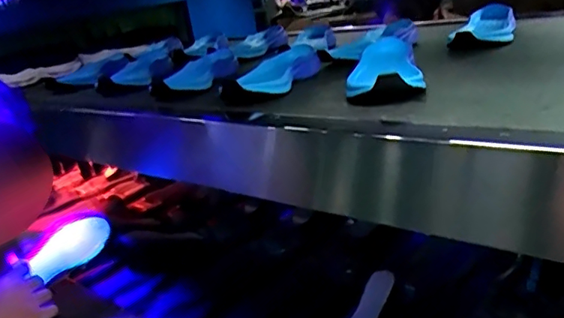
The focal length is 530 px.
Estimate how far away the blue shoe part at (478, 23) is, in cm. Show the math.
Edge pixels: (448, 36), (514, 33)
Physical size ≈ 11.7 cm
Apparent size = √((514 - 448)² + (36 - 33)²) = 66 px
Distance = focal length · physical size / apparent size = 530 · 11.7 / 66 = 94.0 cm
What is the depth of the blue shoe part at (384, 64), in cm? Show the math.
Edge pixels: (345, 84), (426, 84)
Physical size ≈ 10.7 cm
Apparent size = 426 - 345 = 81 px
Distance = focal length · physical size / apparent size = 530 · 10.7 / 81 = 70.0 cm
